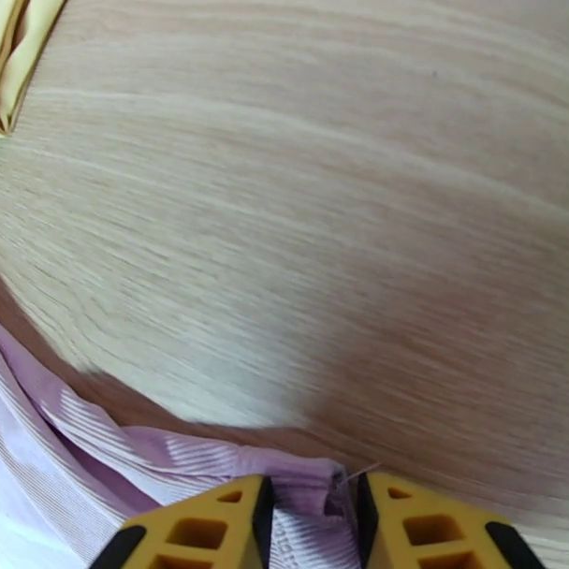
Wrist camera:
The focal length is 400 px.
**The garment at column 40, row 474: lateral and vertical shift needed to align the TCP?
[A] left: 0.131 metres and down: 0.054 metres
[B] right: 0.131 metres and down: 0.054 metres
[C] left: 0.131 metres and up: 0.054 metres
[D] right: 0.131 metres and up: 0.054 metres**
A

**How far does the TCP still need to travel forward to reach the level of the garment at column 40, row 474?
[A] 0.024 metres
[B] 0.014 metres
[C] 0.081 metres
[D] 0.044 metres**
A

